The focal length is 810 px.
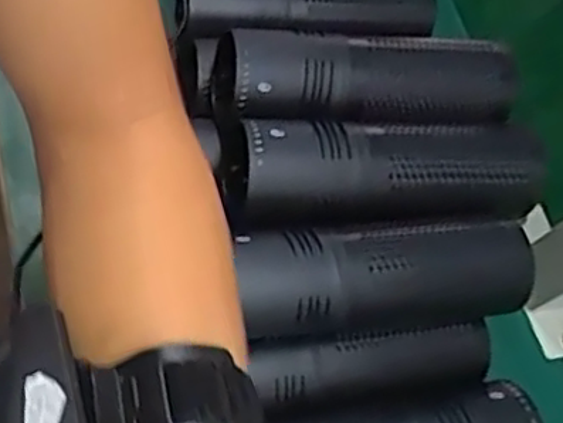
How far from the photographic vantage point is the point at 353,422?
441 mm

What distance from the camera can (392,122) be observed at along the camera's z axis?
0.467 meters

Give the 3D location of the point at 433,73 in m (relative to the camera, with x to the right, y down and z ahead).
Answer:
(0.079, -0.077, 0.496)

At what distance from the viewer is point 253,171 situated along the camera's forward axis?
1.414 feet

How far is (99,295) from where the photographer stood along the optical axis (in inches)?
11.35

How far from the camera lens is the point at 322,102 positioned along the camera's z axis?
18.39 inches

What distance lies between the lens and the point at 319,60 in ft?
1.545

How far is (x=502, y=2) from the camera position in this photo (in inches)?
29.98

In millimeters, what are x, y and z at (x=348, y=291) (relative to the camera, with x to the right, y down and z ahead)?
(29, 40, 421)

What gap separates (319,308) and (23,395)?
7.73 inches

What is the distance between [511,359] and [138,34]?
346 mm

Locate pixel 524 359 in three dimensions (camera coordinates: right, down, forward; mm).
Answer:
(141, 92, 549)

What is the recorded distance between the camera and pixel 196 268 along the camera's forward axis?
0.972 ft

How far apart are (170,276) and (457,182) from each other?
0.772ft

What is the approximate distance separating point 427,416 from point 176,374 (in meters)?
0.224

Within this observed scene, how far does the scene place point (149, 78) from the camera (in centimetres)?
31.9
